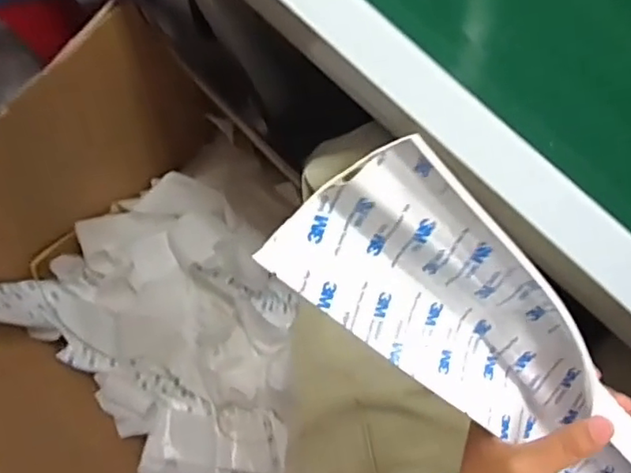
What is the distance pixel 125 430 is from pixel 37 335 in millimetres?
193

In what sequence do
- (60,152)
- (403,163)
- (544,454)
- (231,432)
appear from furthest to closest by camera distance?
(231,432) > (60,152) > (544,454) > (403,163)

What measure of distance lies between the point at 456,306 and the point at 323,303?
66 mm

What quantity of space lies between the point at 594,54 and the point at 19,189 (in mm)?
935

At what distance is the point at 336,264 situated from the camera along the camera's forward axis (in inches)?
11.01

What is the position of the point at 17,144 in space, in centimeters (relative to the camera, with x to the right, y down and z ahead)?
(-31.5, -9.7, 76.1)

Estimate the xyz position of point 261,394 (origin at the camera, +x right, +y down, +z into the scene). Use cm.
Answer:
(-7.1, 23.1, 90.1)

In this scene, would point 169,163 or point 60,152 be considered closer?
point 60,152

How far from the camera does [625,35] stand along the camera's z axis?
100.7 cm

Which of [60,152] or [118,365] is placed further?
[118,365]

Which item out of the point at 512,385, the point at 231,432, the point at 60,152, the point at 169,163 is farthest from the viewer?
the point at 169,163

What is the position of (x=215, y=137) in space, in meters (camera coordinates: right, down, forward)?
(-0.148, -0.156, 1.052)

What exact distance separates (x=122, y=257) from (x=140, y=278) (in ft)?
0.130

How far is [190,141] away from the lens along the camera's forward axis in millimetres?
1048

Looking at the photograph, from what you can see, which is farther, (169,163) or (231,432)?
(169,163)

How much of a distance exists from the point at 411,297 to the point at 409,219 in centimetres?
5.2

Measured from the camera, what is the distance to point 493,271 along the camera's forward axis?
0.867 ft

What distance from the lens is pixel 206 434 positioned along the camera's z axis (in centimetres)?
91.5

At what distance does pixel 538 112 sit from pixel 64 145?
2.807 feet

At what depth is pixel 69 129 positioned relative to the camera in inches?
31.56

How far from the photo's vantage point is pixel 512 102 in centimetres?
121.4

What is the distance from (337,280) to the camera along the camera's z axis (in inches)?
11.10

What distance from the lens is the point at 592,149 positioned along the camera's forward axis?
1.145 m
